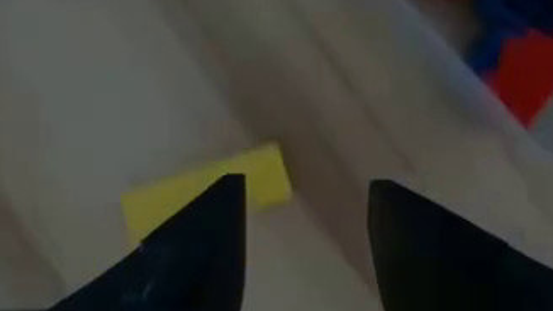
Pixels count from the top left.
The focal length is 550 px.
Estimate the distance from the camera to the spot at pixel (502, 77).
20.0 centimeters
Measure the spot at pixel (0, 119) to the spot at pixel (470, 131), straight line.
21.6 centimeters
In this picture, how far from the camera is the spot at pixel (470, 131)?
25.6 centimeters
